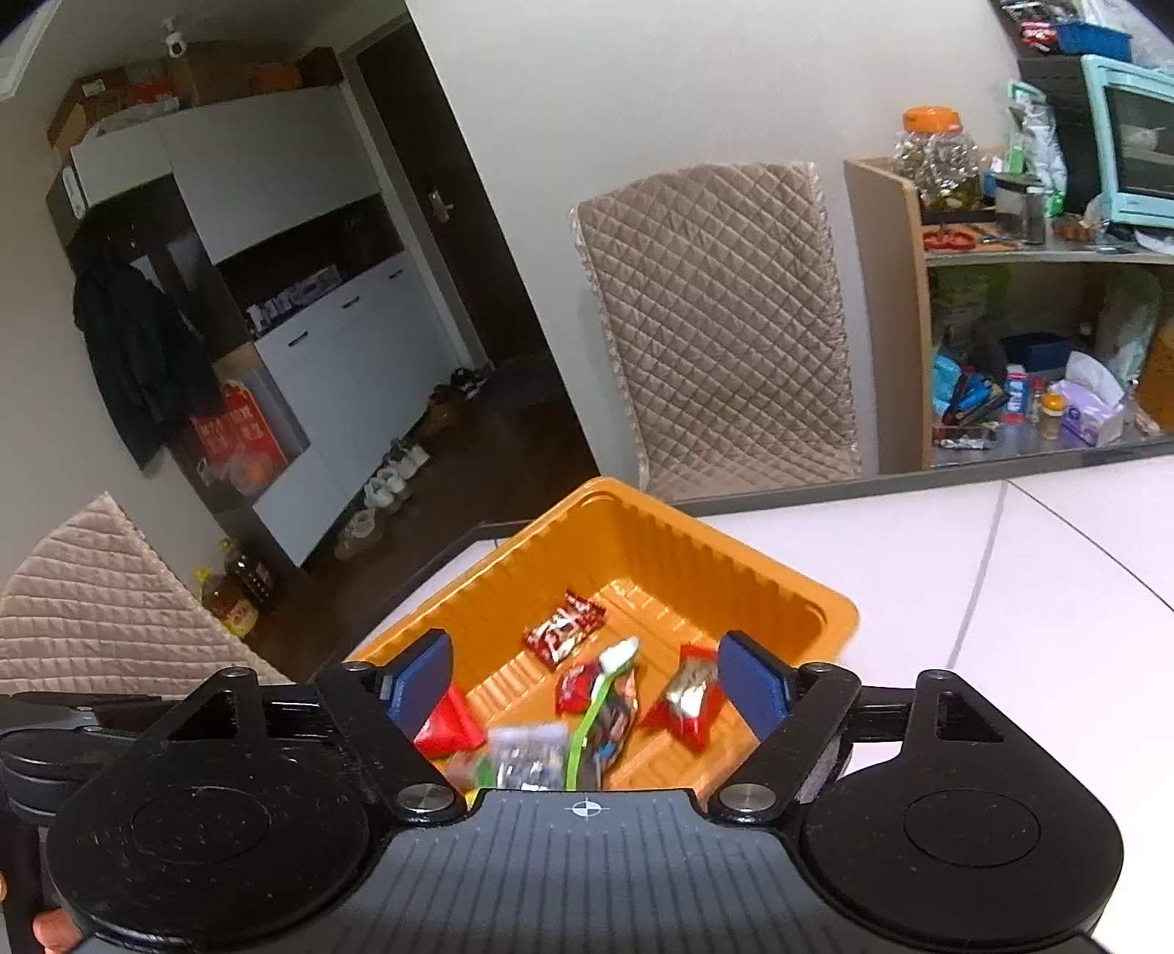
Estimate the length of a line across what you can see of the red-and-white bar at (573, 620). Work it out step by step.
True span ≈ 5.4 cm
Edge pixels: (538, 658), (593, 599)
Span in the image = √((593 - 538)² + (658 - 599)²) = 81 px
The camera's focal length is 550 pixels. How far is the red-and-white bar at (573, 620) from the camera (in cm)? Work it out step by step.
Distance from the camera = focal length × true span / span in the image = 550 × 5.4 / 81 = 36.7 cm
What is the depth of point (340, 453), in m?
2.171
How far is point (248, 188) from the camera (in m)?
1.665
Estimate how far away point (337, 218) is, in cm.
221.7
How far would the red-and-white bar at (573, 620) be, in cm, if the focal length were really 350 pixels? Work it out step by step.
Distance from the camera = focal length × true span / span in the image = 350 × 5.4 / 81 = 23.3 cm
